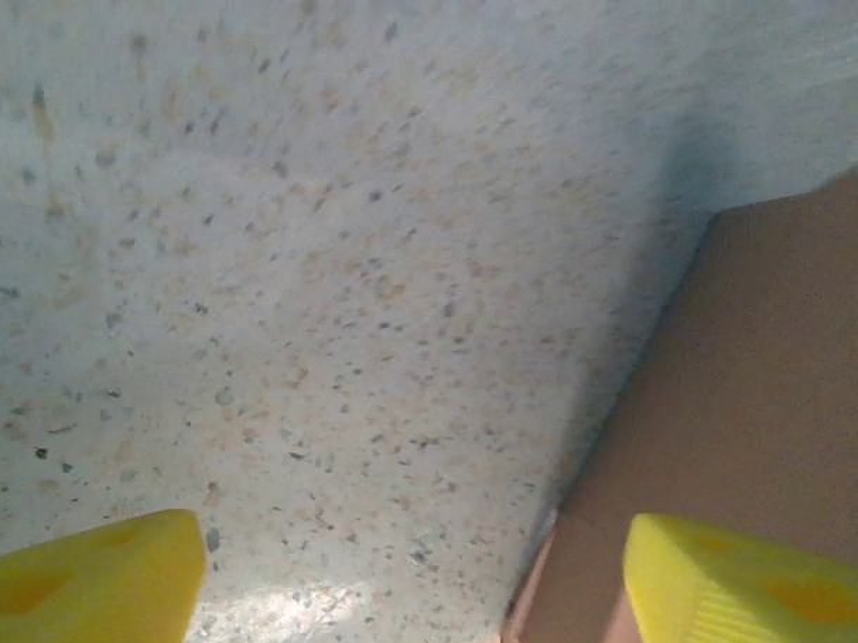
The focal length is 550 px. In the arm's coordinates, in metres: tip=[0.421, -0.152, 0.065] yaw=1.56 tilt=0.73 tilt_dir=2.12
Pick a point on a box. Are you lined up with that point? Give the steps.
Box: pixel (745, 410)
Going straight down, the gripper lands at: (285, 459)
Gap right in the picture ≈ 0.120 m
Gap up in the picture ≈ 0.005 m
Picture right, in the arm's axes = (cos(yaw), sin(yaw)) = (cos(1.56), sin(1.56)) = (0.011, 1.000)
Picture up, in the arm's axes = (-sin(yaw), cos(yaw)) = (-1.000, 0.011)
Move = gap right × picture right + gap up × picture up = 0.120 × (0.011, 1.000) + 0.005 × (-1.000, 0.011) = (-0.004, 0.120) m
Goal = tip + move = (0.421, -0.152) + (-0.004, 0.120) = (0.417, -0.032) m
Length of the move = √((-0.004)² + 0.120²) = 0.120 m
Lined up (within 0.02 m)? 0.120 ≥ 0.02, so no
